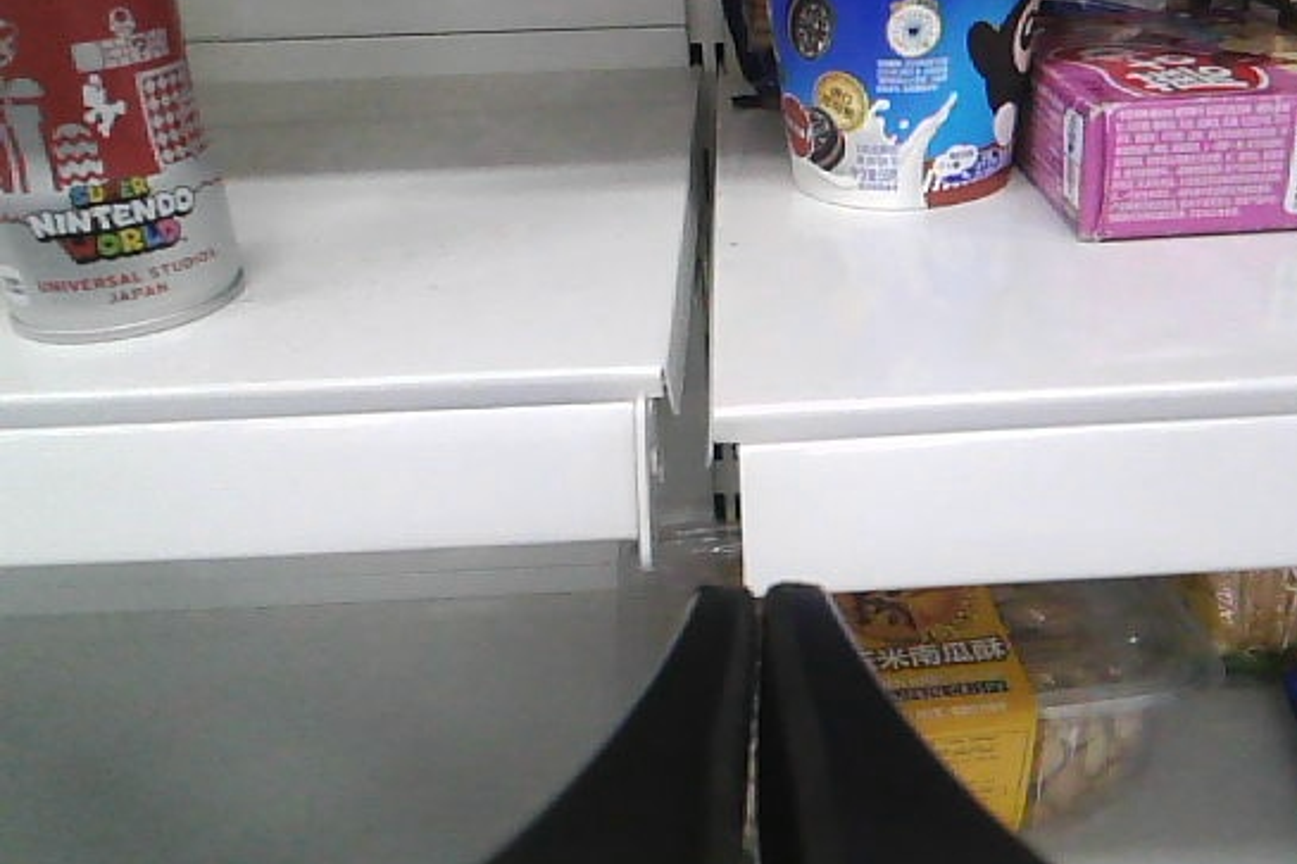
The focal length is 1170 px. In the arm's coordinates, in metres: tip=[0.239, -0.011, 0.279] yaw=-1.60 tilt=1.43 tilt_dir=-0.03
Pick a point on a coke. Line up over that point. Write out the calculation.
Coke: at (108, 108)
Going straight down, the gripper lands at: (768, 836)
Offset right in the picture: about -0.139 m
Offset up in the picture: about 0.161 m
Picture right, in the arm's axes = (cos(yaw), sin(yaw)) = (cos(-1.60), sin(-1.60)) = (-0.029, -1.000)
Picture up, in the arm's axes = (-sin(yaw), cos(yaw)) = (1.000, -0.029)
Move = offset right * picture right + offset up * picture up = -0.139 * (-0.029, -1.000) + 0.161 * (1.000, -0.029) = (0.165, 0.134) m
New position = tip + move = (0.239, -0.011) + (0.165, 0.134) = (0.404, 0.123) m
Length of the move = sqrt(0.165^2 + 0.134^2) = 0.213 m
Lined up already (within 0.02 m)? 0.213 >= 0.02, so no
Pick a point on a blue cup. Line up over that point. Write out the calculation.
Blue cup: at (893, 10)
Going straight down, the gripper lands at: (768, 836)
Offset right in the picture: about 0.037 m
Offset up in the picture: about 0.227 m
Picture right, in the arm's axes = (cos(yaw), sin(yaw)) = (cos(-1.60), sin(-1.60)) = (-0.029, -1.000)
Picture up, in the arm's axes = (-sin(yaw), cos(yaw)) = (1.000, -0.029)
Move = offset right * picture right + offset up * picture up = 0.037 * (-0.029, -1.000) + 0.227 * (1.000, -0.029) = (0.226, -0.044) m
New position = tip + move = (0.239, -0.011) + (0.226, -0.044) = (0.465, -0.055) m
Length of the move = sqrt(0.226^2 + (-0.044)^2) = 0.230 m
Lined up already (within 0.02 m)? 0.230 >= 0.02, so no
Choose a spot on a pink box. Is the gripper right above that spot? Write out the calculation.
Pink box: at (1238, 129)
Going straight down, the gripper lands at: (768, 836)
Offset right in the picture: about 0.118 m
Offset up in the picture: about 0.192 m
Picture right, in the arm's axes = (cos(yaw), sin(yaw)) = (cos(-1.60), sin(-1.60)) = (-0.029, -1.000)
Picture up, in the arm's axes = (-sin(yaw), cos(yaw)) = (1.000, -0.029)
Move = offset right * picture right + offset up * picture up = 0.118 * (-0.029, -1.000) + 0.192 * (1.000, -0.029) = (0.189, -0.124) m
New position = tip + move = (0.239, -0.011) + (0.189, -0.124) = (0.428, -0.135) m
Length of the move = sqrt(0.189^2 + (-0.124)^2) = 0.226 m
Lined up (within 0.02 m)? 0.226 >= 0.02, so no
